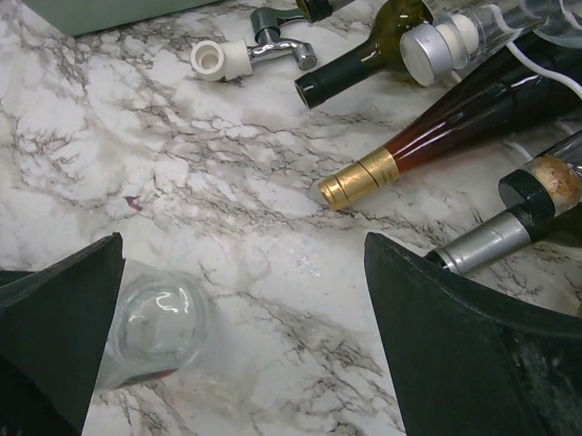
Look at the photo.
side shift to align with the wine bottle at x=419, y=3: right: 14 cm
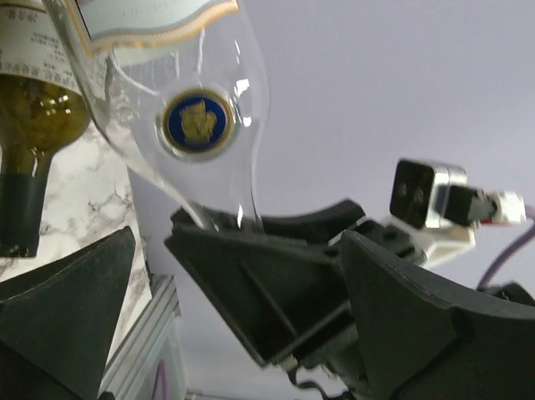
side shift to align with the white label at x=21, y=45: left: 14 cm
